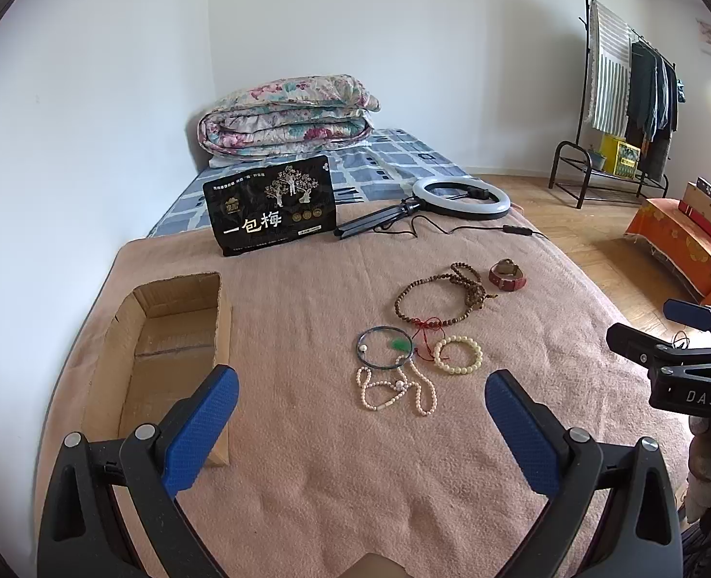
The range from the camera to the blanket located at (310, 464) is 25.5 cm.
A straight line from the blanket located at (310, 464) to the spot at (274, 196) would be 44.0 cm long.
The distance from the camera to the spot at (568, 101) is 146.5 cm.
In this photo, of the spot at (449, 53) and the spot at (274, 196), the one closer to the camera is the spot at (274, 196).
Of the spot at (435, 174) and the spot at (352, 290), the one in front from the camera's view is the spot at (352, 290).
